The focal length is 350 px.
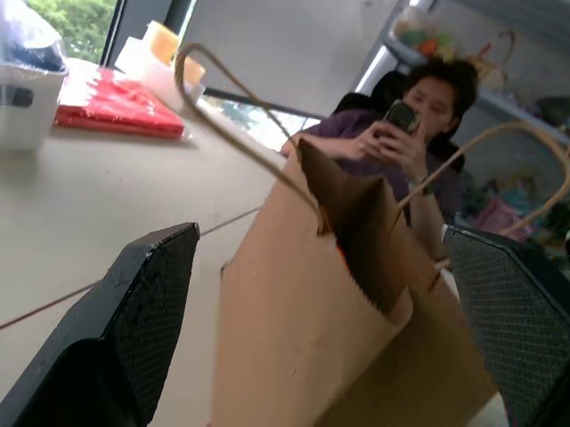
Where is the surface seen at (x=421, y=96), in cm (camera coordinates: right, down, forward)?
(41.3, -35.5, 105.1)

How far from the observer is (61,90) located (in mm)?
339

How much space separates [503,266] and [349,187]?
213 millimetres

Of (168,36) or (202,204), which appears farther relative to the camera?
(168,36)

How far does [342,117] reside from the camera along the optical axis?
1.160 m

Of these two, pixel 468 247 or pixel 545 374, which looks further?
pixel 468 247

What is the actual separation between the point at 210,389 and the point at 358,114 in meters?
1.071

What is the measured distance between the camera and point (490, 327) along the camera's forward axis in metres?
0.079

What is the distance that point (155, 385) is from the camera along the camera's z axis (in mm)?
70

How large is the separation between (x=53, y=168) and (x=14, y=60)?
100 millimetres

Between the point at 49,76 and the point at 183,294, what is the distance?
0.330m

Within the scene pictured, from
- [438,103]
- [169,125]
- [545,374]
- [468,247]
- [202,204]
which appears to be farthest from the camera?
[438,103]

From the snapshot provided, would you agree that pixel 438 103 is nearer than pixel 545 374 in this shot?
No

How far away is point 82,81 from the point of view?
49.4 cm

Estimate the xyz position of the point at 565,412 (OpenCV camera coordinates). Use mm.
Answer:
(50, 35, 61)

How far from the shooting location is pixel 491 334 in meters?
0.078

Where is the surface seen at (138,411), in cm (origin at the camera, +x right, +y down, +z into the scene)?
(-2.7, 3.7, 6.4)

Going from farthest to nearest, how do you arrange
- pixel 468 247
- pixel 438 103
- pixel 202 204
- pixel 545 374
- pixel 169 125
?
pixel 438 103 > pixel 169 125 > pixel 202 204 > pixel 468 247 > pixel 545 374

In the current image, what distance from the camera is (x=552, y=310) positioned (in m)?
0.060

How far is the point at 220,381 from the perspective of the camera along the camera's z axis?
9.46 inches

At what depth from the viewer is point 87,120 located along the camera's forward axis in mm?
432

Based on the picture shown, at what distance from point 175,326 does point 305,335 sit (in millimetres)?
102

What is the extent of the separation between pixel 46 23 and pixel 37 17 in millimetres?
15
